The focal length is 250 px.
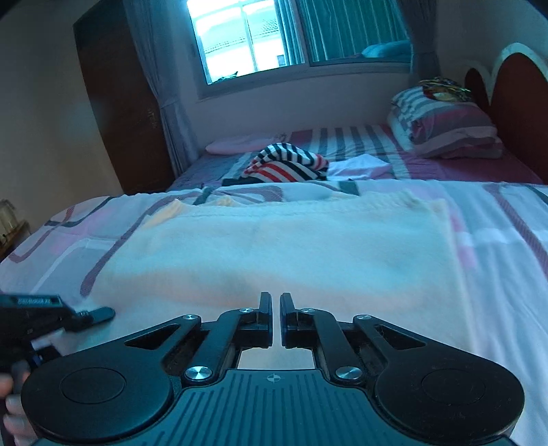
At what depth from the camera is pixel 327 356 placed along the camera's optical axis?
6.3 centimetres

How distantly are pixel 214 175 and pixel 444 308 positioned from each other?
1316 mm

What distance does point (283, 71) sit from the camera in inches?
61.77

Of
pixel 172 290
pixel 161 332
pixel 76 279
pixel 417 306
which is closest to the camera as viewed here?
pixel 161 332

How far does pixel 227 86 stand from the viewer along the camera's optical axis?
171.3 centimetres

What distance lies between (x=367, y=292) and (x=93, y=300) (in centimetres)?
29.1

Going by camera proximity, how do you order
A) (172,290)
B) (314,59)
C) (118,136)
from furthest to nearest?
(118,136), (314,59), (172,290)

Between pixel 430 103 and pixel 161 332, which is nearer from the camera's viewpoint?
pixel 161 332

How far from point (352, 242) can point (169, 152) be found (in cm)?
203.6

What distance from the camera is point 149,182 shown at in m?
2.31

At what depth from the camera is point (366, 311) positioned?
178 millimetres

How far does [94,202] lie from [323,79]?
1612 mm

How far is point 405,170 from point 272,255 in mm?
935

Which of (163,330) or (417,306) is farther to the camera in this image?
(417,306)

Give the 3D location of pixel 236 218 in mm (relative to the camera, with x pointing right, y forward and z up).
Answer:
(-45, 329, 24)

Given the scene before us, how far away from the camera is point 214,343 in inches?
2.77

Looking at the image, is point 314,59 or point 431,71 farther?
point 314,59

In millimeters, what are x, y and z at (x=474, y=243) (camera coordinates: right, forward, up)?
(209, 203, -6)

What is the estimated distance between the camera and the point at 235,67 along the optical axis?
1.75 m

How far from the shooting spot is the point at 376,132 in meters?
1.42

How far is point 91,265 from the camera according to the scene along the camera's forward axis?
1.055ft

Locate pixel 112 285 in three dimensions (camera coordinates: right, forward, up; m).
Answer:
(-0.189, 0.260, -0.058)

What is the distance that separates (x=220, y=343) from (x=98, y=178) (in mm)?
2869
